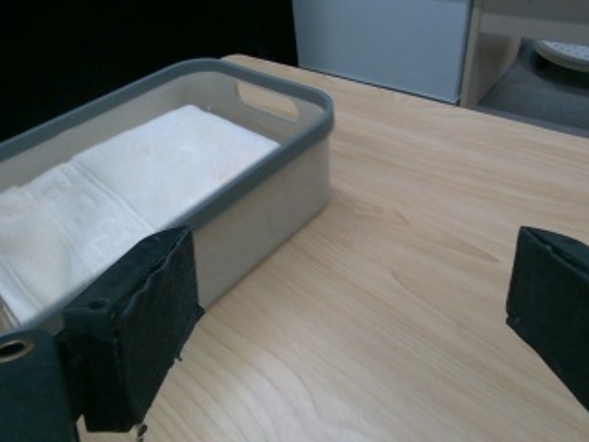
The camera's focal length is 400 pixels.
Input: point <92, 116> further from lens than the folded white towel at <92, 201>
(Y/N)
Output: Y
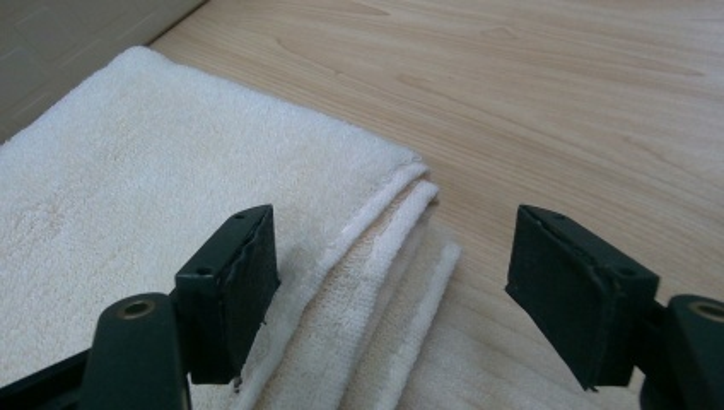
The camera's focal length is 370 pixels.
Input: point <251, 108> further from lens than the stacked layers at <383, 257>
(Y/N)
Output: Y
